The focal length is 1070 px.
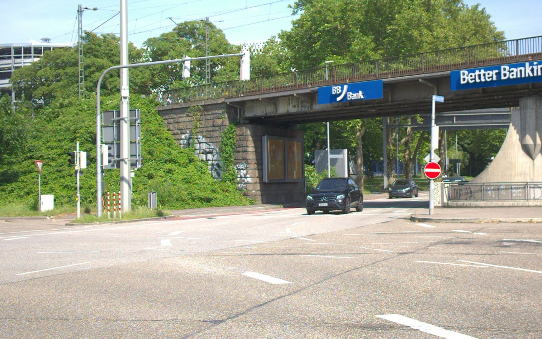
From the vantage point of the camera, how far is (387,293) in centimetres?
1133

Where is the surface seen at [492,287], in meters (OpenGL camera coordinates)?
(2.41, -1.28, -11.65)

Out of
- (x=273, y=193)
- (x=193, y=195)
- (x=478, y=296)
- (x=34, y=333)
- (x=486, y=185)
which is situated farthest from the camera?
(x=273, y=193)

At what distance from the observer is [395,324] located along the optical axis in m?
9.15

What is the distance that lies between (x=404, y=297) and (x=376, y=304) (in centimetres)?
62

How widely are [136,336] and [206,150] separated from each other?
57478 mm

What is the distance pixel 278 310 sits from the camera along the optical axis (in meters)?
10.2

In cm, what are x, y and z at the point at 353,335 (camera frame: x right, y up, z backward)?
(67, -134, -868)

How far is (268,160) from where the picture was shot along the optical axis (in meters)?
63.5

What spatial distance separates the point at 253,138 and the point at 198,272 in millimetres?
48772

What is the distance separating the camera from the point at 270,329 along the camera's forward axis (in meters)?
9.07

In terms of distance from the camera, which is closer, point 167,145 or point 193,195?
point 193,195

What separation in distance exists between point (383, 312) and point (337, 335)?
131 cm

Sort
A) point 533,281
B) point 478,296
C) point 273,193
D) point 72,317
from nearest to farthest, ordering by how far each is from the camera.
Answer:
point 72,317 < point 478,296 < point 533,281 < point 273,193

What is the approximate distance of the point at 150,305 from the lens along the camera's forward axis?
35.2ft

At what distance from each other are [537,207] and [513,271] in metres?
27.6

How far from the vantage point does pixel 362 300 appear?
10.9m

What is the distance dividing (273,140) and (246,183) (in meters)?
3.06

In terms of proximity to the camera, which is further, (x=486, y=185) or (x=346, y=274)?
(x=486, y=185)

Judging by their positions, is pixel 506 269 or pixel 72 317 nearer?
pixel 72 317

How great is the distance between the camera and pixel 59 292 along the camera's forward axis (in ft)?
39.9

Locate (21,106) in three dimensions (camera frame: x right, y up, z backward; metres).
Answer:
(-14.83, 3.75, -63.67)

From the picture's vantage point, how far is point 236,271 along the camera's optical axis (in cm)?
1430
